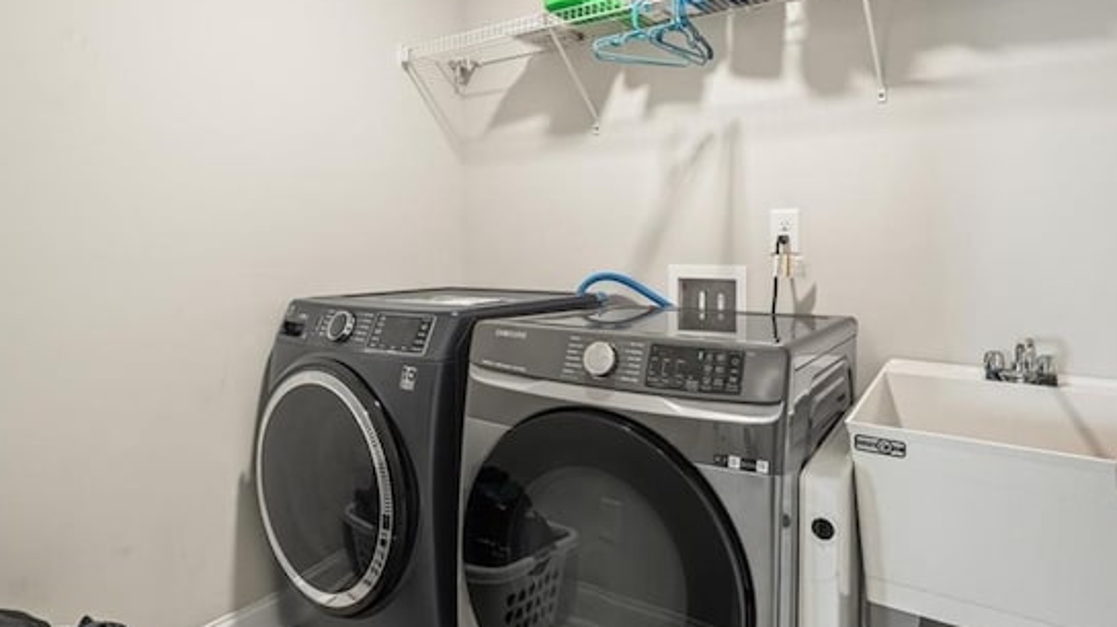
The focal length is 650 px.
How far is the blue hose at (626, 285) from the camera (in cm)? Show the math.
Edges: (576, 288), (672, 305)
Physical span ~ 28.8 cm
Span in pixels = sqrt((672 - 576)**2 + (305 - 288)**2) = 97 px
Depth = focal length * physical span / span in pixels = 650 * 28.8 / 97 = 193.0 cm
